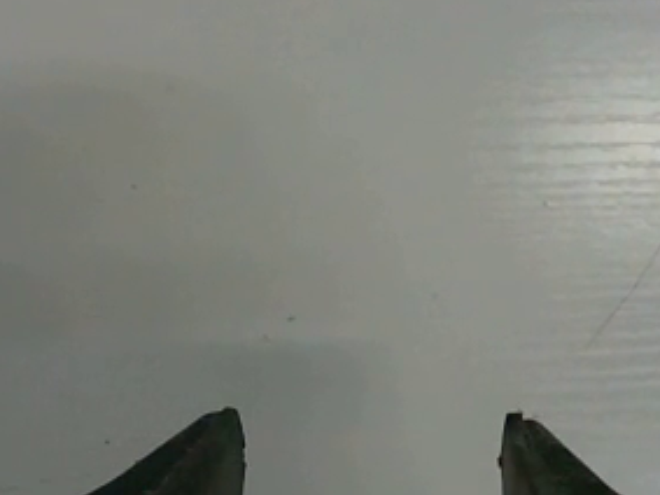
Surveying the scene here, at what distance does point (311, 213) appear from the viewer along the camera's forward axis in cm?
21.6

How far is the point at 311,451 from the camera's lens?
8.69 inches

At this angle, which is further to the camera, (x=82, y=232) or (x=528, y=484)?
(x=82, y=232)

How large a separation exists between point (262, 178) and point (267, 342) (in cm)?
3.8

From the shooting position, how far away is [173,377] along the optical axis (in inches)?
8.71

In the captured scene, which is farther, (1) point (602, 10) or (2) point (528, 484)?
(1) point (602, 10)

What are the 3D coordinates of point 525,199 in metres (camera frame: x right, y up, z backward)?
(0.046, 0.011, -0.212)

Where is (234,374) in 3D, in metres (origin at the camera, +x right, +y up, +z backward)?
(-0.023, -0.031, -0.220)

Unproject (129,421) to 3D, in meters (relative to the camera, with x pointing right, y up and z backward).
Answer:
(-0.048, -0.042, -0.223)

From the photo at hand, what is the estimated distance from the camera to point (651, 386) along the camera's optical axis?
0.701 ft

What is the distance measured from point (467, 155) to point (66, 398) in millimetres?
112

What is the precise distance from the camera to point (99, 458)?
0.224 meters

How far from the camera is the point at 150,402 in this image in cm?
22.2

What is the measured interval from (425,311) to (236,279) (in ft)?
0.148

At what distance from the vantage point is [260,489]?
0.222 meters

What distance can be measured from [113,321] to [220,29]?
0.072m

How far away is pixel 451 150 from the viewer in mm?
213

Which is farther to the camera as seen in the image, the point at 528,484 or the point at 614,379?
the point at 614,379

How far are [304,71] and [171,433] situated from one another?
0.091 m

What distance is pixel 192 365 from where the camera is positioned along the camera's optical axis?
22.1cm

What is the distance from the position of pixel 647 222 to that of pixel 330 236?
7.5cm
